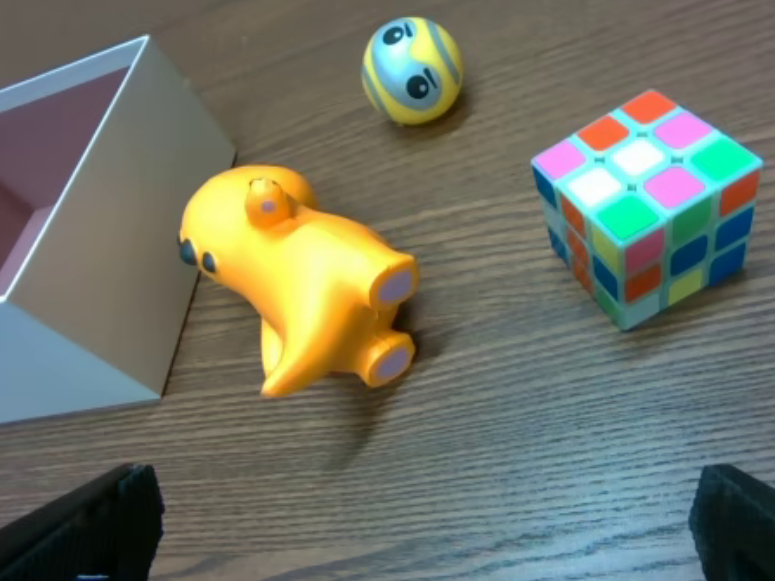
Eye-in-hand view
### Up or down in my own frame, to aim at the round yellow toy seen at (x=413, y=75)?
Up.

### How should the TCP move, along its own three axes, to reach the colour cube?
7.7 cm right, 2.7 cm up, 11.7 cm forward.

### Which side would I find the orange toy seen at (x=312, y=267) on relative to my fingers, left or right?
Left.

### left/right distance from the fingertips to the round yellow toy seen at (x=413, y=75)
0.4 cm left.

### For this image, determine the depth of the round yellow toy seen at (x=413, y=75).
~30.0 cm.

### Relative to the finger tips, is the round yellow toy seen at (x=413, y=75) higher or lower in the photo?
Higher.

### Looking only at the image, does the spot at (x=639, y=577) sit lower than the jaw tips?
Yes.

